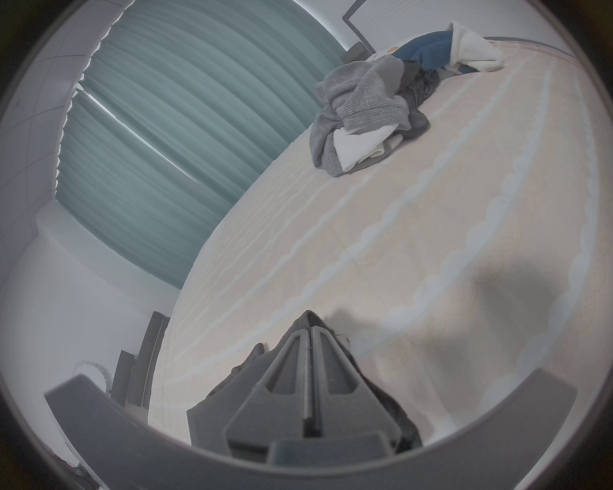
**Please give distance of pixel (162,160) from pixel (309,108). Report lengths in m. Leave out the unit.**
1.360

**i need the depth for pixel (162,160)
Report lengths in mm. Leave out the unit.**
1088

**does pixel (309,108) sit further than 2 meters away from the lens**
no

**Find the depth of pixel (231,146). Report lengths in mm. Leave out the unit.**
1186

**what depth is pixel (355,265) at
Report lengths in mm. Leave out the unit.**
146

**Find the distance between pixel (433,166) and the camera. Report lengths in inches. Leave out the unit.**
5.3

